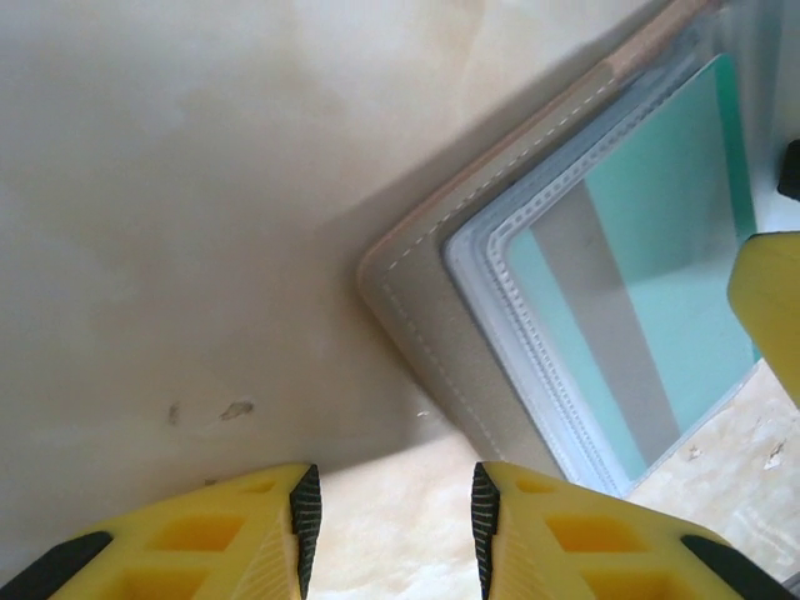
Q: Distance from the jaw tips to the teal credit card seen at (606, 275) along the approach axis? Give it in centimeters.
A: 2.2
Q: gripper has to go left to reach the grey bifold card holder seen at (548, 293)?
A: no
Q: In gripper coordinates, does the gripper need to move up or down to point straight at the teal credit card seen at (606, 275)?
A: up
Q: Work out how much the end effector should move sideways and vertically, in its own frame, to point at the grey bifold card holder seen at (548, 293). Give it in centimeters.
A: 2.8 right and 3.3 up
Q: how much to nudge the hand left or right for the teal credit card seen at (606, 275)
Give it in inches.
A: 1.7 right
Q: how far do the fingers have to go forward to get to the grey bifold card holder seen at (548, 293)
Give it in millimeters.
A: 15
